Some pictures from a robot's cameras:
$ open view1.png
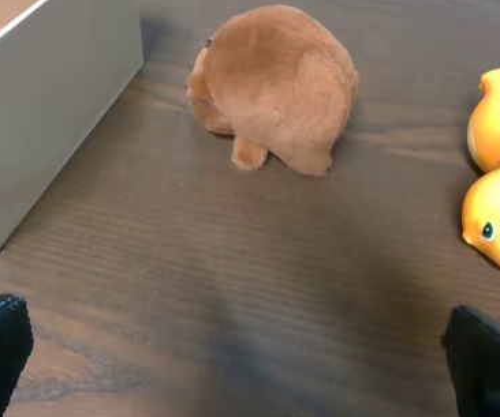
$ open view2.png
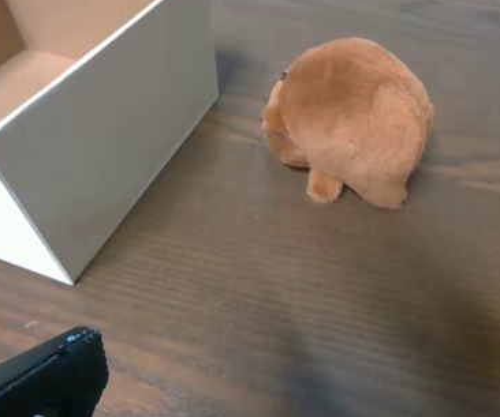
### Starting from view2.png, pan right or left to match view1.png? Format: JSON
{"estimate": "right"}

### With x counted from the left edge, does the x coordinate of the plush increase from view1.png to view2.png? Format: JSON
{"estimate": "yes"}

